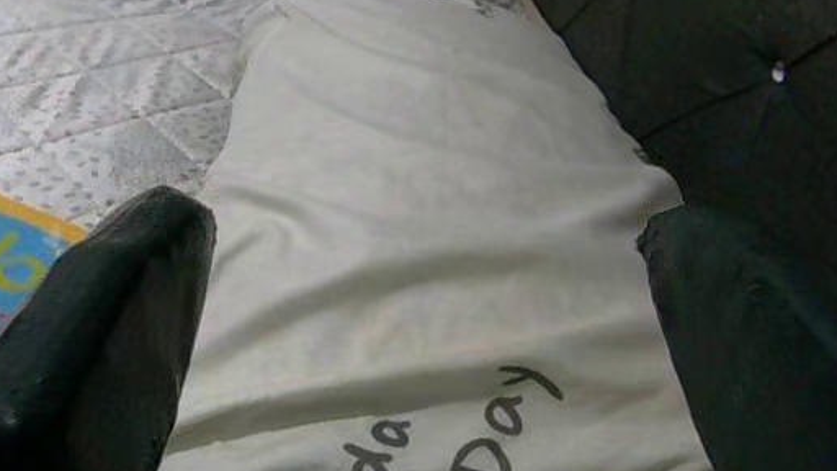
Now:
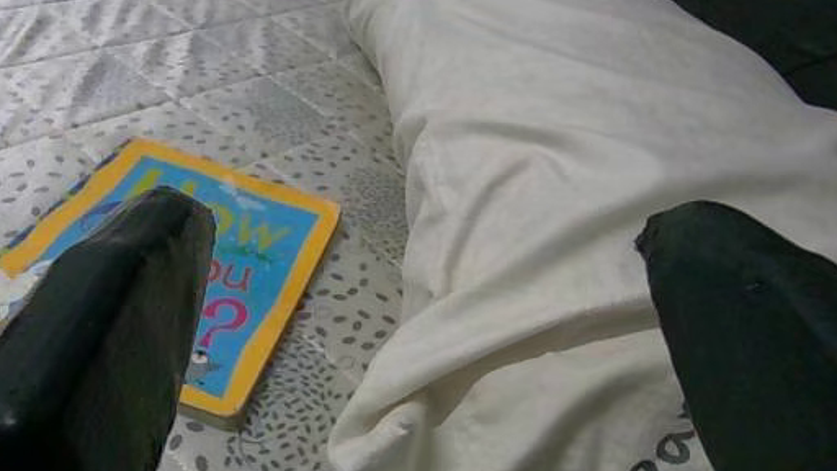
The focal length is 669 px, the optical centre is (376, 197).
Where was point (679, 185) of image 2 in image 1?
[387, 266]
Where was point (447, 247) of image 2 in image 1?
hidden
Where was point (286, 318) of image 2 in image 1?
hidden
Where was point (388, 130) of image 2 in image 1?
hidden
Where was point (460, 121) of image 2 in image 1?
[228, 185]
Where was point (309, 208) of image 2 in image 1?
hidden
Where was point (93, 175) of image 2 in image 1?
out of view
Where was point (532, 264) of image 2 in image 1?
[221, 347]
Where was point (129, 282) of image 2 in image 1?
on the gripper
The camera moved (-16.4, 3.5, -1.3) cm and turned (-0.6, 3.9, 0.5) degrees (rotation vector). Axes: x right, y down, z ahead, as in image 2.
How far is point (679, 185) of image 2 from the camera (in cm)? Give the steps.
Match in image 1: (387, 266)
Lens distortion: small
Without the rotation = (387, 266) rotated by (0.6, -3.9, -0.5) degrees = (342, 259)
Shift in x = 342 - 679 = -337 px
Pixels from centre = 342 - 376 = -34 px
Depth = (focal length * move right - pixels from centre * move ahead) / shift = (669 * (-16.4) - (-34) * (-1.3)) / (-337) = (-10971.6 - 44.2) / (-337) = -11015.8 / (-337) = 32.7 cm
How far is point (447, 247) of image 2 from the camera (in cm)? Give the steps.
Match in image 1: hidden, so can't triangulate
Estimated depth ~ 34.8 cm
